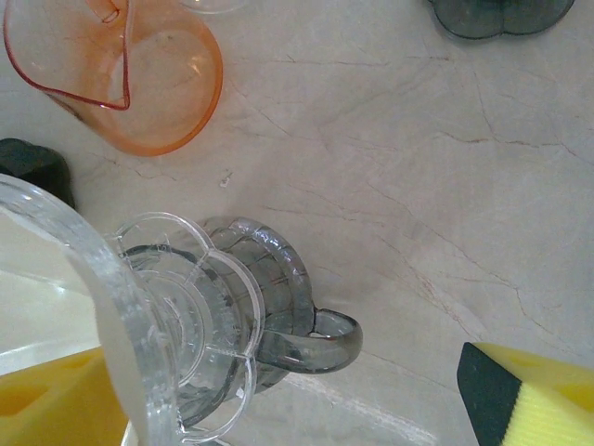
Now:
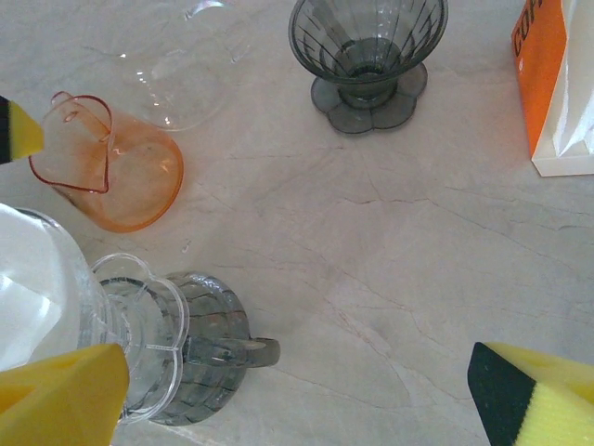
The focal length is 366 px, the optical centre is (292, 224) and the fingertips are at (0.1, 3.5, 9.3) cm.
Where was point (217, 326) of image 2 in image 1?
[281, 295]
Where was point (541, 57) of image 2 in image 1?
out of view
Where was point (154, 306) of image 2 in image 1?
[213, 290]
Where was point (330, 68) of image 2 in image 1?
out of view
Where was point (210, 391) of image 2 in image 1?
[271, 374]
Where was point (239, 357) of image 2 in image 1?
[321, 357]
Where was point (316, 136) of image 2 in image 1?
[412, 37]
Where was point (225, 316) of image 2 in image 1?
[288, 283]
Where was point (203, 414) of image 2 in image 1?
[257, 390]
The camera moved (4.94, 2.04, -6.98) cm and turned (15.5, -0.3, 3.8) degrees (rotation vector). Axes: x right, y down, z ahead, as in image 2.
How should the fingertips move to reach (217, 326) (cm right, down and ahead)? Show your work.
Match in image 1: (281, 295)
Lens distortion: small
Without the rotation = (281, 295) rotated by (-15.5, 0.3, -3.8) degrees = (291, 407)
Shift in y = 407 - 326 = 81 px
Pixels from centre = 407 - 224 = 183 px
Depth = (focal length * move down - pixels from centre * move ahead) / shift = (366 * 2.04 - 183 * (-6.98)) / 81 = (746.64 - (-1277.34)) / 81 = 2023.98 / 81 = 25.0 cm
Right of the camera = (x - centre x) * depth / focal length = (217 - 292) * 25.0 / 366 = -5.1 cm
Down from the camera = (y - centre y) * depth / focal length = (326 - 224) * 25.0 / 366 = 7.0 cm
Offset = (right, down, depth) - fingertips = (-5.1, 7.0, 25.0) - (0.1, 3.5, 9.3) = (-5.2, 3.5, 15.7) cm
Between the fingers? no
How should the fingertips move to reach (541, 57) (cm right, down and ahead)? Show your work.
Match in image 1: out of view, so can't triangulate
Depth by eye ~ 24.4 cm
Right of the camera ~ 16.8 cm
Down from the camera ~ -11.3 cm
Offset = (right, down, depth) - fingertips = (16.8, -11.3, 24.4) - (0.1, 3.5, 9.3) = (16.7, -14.8, 15.1) cm
Between the fingers? no
